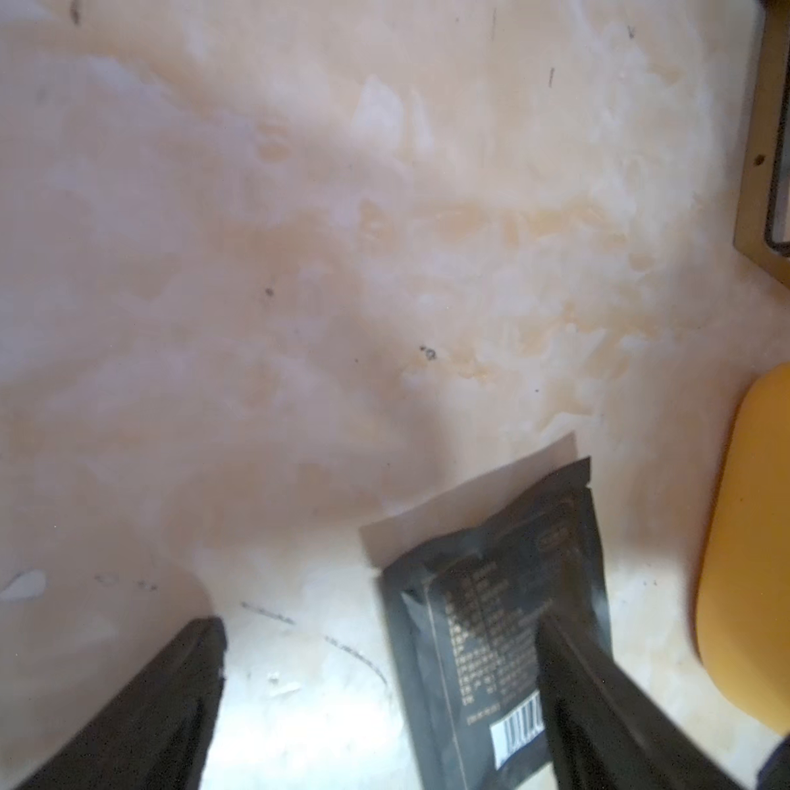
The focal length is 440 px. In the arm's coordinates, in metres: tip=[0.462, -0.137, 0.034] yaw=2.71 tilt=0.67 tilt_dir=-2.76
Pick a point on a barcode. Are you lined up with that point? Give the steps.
Barcode: pixel (518, 728)
Where the gripper would land if lowered vertically: (340, 605)
Gap right in the image ≈ 0.058 m
Gap up in the image ≈ -0.046 m
Image right, in the arm's axes = (cos(yaw), sin(yaw)) = (cos(2.71), sin(2.71)) = (-0.908, 0.418)
Image up, in the arm's axes = (-sin(yaw), cos(yaw)) = (-0.418, -0.908)
Move = gap right × image right + gap up × image up = 0.058 × (-0.908, 0.418) + (-0.046) × (-0.418, -0.908) = (-0.033, 0.066) m
New position = tip + move = (0.462, -0.137) + (-0.033, 0.066) = (0.429, -0.071) m
Distance to move = √((-0.033)² + 0.066²) = 0.074 m
Lined up (within 0.02 m)? 0.074 ≥ 0.02, so no
